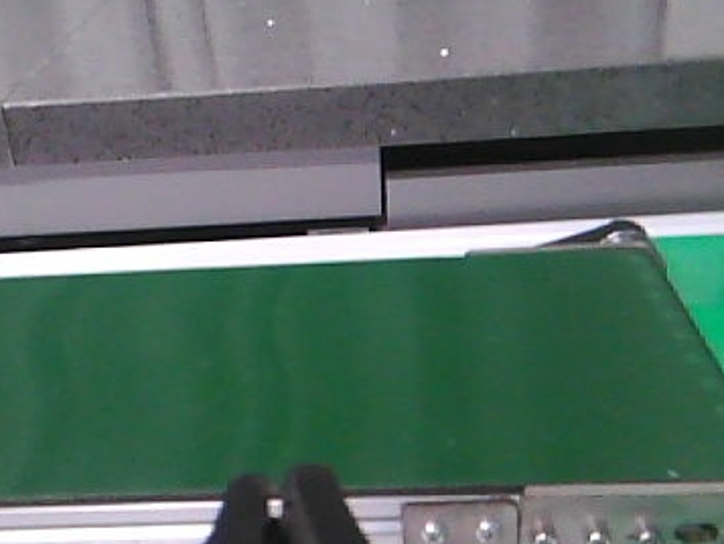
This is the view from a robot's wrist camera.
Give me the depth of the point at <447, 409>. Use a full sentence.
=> From the viewpoint of this photo, the point at <447, 409> is 33.2 cm away.
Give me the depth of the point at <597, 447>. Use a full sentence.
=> From the viewpoint of this photo, the point at <597, 447> is 30.9 cm away.
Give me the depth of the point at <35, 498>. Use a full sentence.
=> From the viewpoint of this photo, the point at <35, 498> is 29.7 cm away.
